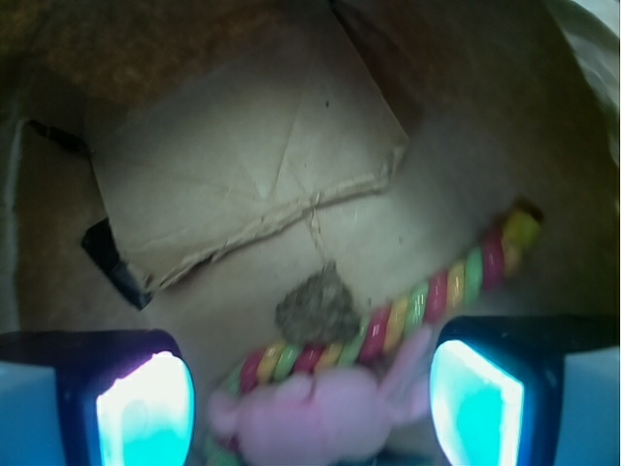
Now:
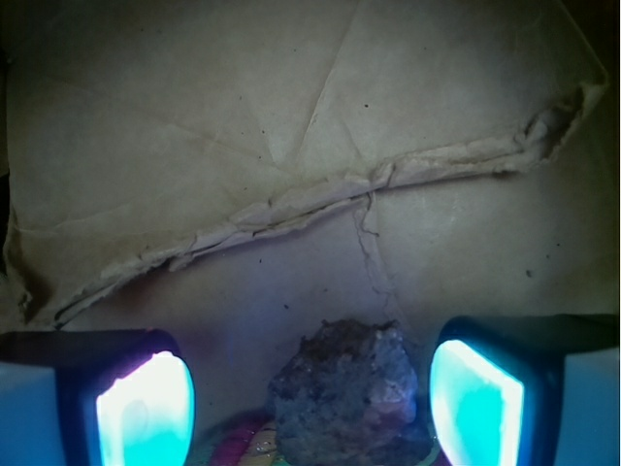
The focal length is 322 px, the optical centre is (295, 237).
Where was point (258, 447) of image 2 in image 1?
[269, 351]
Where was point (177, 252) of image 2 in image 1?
[218, 249]
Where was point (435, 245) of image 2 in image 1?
[349, 231]
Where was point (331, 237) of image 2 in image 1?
[295, 234]
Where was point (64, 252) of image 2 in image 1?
[154, 257]
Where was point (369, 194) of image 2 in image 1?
[312, 209]
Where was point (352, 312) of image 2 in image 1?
[312, 273]
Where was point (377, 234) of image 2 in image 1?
[319, 230]
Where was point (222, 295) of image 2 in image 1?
[240, 273]
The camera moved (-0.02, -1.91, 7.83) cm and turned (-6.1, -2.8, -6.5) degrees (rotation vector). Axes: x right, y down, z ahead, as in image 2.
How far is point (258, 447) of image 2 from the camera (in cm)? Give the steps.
In image 1: (269, 351)
Lens distortion: too large to triangulate
Depth by eye: about 8.4 cm
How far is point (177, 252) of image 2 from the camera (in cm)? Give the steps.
In image 1: (218, 249)
Lens distortion: small
Corrected for the turn = (218, 249) rotated by (6.1, 2.8, 6.5) degrees = (235, 207)
Disparity in x = 235 - 177 = 58 px
Pixels from centre = 235 - 295 = -60 px
Depth = (focal length * move right - pixels from centre * move ahead) / disparity = (322 * (-0.02) - (-60) * 7.83) / 58 = (-6.44 - (-469.8)) / 58 = 463.36 / 58 = 8.0 cm
